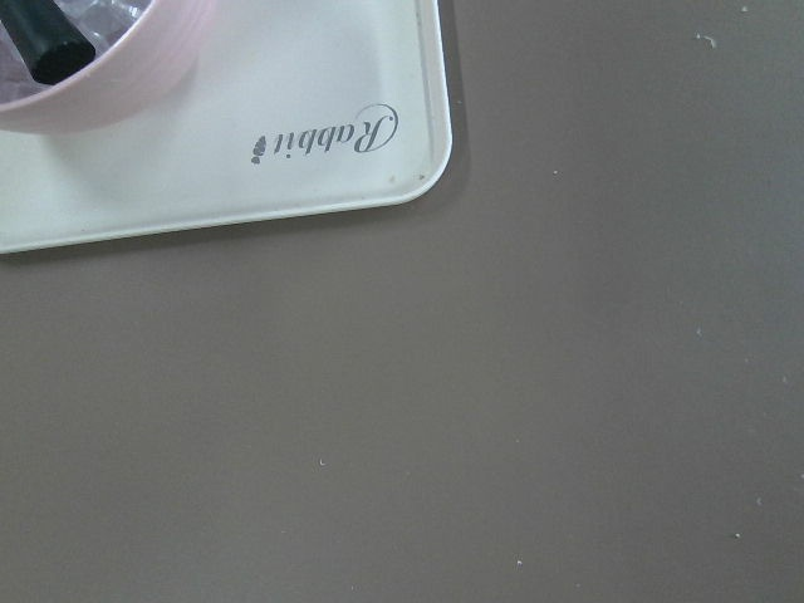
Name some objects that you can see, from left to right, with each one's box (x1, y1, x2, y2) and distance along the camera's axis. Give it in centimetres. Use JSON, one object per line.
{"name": "white plastic tray", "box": [0, 0, 451, 253], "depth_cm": 34.0}
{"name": "pink bowl", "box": [0, 0, 215, 133], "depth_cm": 28.2}
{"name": "black cylindrical handle", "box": [0, 0, 95, 84], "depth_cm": 26.9}

